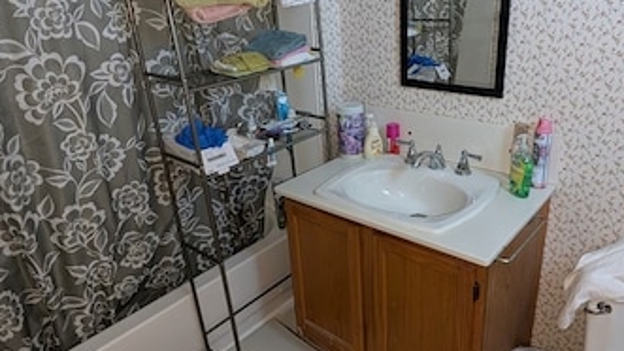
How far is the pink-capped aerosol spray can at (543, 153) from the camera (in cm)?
149.6
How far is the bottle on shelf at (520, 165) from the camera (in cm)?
149.8
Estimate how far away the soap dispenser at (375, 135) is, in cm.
184.7
